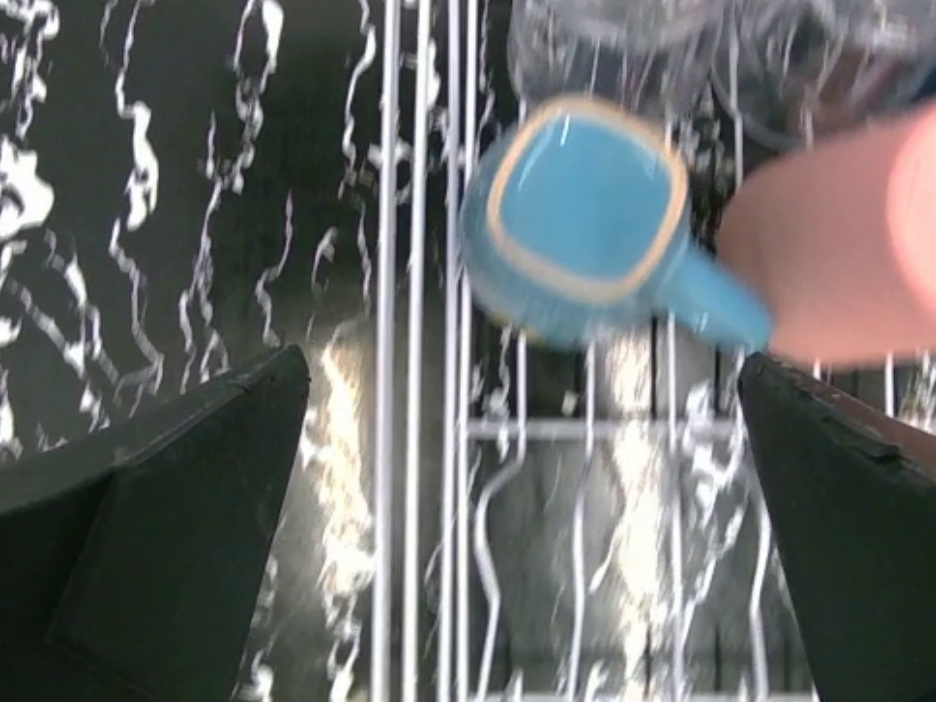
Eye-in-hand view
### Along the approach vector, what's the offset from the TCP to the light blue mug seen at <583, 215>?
Approx. 6.1 cm.

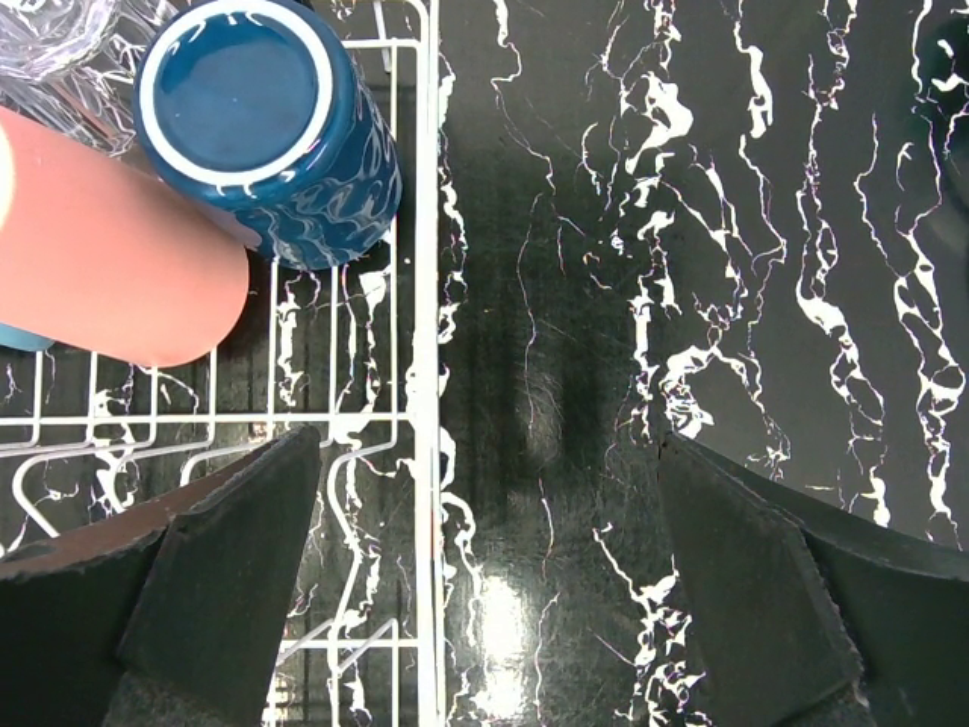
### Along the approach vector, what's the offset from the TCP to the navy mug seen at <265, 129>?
Approx. 11.9 cm.

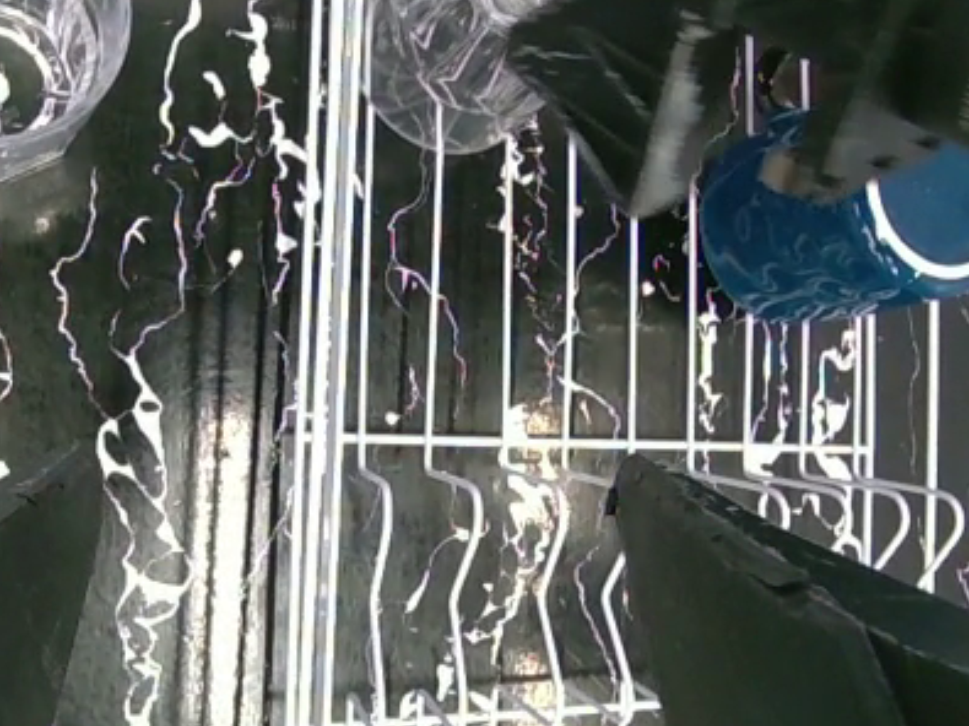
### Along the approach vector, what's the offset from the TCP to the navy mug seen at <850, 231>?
Approx. 17.5 cm.

